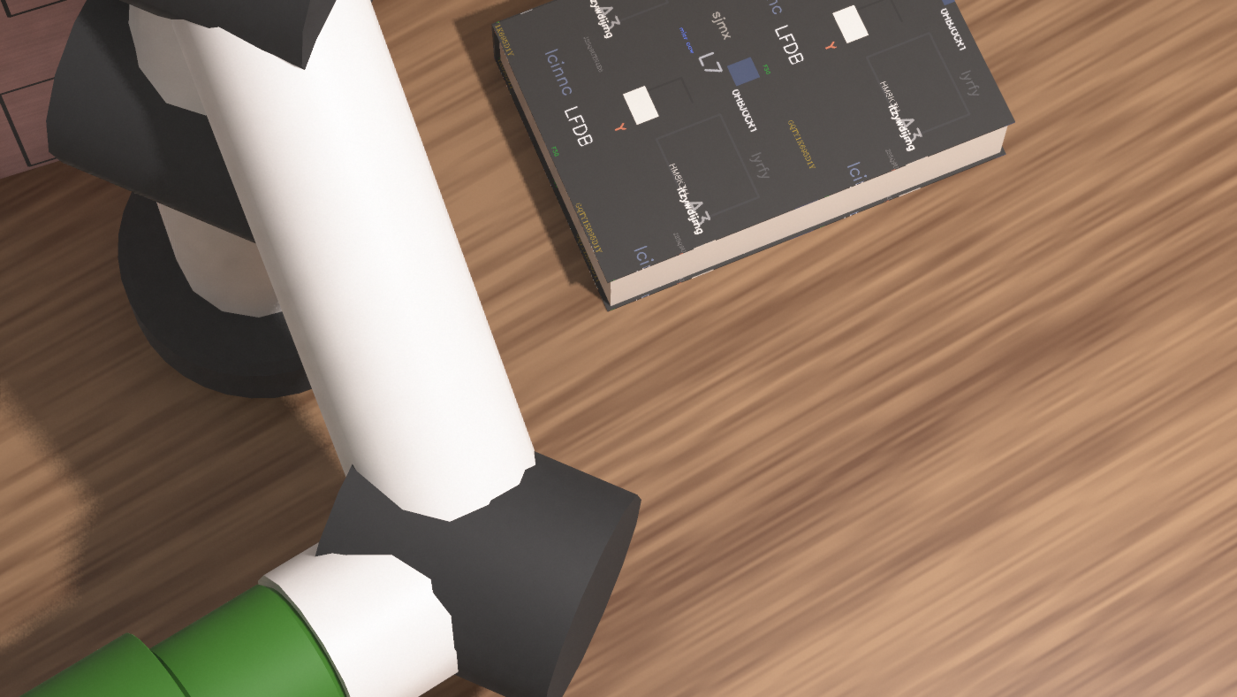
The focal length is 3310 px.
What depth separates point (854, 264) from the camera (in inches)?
52.64

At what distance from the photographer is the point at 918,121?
1.32m

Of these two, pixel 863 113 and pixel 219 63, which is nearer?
pixel 219 63

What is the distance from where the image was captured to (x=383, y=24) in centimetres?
137.2

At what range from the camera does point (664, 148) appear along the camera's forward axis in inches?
51.85

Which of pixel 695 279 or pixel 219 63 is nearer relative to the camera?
pixel 219 63

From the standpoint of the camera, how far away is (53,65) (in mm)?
1271

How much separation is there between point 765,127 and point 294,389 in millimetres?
214

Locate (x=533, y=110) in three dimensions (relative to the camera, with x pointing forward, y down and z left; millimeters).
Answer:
(1322, -95, 34)

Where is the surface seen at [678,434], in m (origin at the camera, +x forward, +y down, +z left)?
(1.313, 0.034, -0.024)

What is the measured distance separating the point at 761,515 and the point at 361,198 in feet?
0.89

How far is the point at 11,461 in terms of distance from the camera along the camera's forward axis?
1309 millimetres

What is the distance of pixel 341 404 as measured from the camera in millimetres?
1130

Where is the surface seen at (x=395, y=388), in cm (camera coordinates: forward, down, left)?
(112.0, 1.4, 7.5)

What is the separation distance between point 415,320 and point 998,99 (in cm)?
31.7

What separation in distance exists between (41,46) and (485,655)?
0.989 feet

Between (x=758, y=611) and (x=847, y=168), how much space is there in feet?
0.59

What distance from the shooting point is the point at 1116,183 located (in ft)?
4.43

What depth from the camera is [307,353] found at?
1.13 m

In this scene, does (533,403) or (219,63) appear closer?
(219,63)

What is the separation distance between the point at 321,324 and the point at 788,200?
0.26 meters
